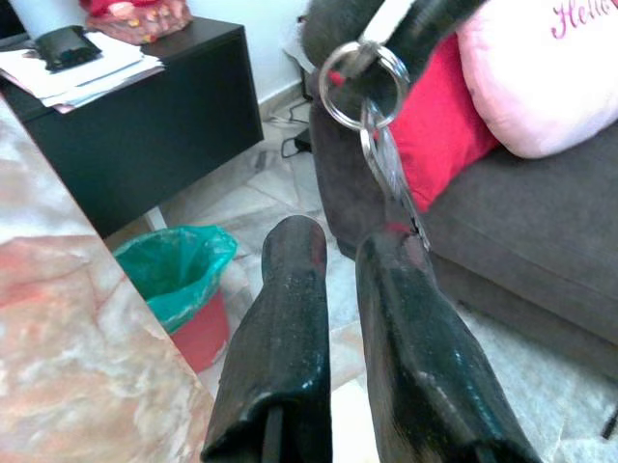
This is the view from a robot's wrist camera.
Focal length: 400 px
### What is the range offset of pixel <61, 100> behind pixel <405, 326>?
0.634 meters, approximately.

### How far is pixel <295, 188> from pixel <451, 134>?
Close to 0.786 meters.

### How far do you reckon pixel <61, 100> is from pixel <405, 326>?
My estimate is 0.831 meters.

